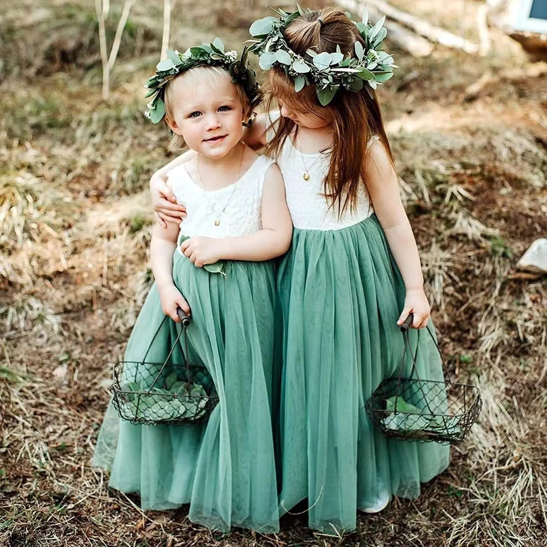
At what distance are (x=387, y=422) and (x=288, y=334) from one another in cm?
43

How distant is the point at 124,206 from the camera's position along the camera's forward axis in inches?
138

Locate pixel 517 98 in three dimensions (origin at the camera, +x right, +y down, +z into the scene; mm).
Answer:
(1514, -1088, 4172)

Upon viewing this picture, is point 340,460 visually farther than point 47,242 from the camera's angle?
No

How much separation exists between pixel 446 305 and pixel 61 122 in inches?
99.9

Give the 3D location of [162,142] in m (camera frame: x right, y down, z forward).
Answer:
(-0.65, -0.77, 3.95)

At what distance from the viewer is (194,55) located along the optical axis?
1.94 metres

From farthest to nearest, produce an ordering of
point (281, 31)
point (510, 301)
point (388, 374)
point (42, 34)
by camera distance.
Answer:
point (42, 34)
point (510, 301)
point (388, 374)
point (281, 31)

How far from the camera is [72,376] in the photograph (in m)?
3.01

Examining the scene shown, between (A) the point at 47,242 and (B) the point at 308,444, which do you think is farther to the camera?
(A) the point at 47,242

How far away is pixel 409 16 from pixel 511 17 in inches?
82.0

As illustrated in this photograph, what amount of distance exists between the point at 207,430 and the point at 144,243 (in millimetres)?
1301

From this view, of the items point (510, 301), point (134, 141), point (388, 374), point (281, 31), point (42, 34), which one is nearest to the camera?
point (281, 31)

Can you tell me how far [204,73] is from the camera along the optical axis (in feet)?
6.38

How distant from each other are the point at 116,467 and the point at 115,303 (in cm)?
92

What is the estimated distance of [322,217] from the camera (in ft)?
6.83

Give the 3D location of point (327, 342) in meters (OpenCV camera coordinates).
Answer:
(0.17, 0.22, 2.15)

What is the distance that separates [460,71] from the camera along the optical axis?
4.61m

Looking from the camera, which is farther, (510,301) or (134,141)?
(134,141)

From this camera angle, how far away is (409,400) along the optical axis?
7.84 feet

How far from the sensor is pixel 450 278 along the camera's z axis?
3131 mm

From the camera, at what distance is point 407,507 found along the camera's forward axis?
8.32 ft

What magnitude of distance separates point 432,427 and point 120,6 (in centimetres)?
435
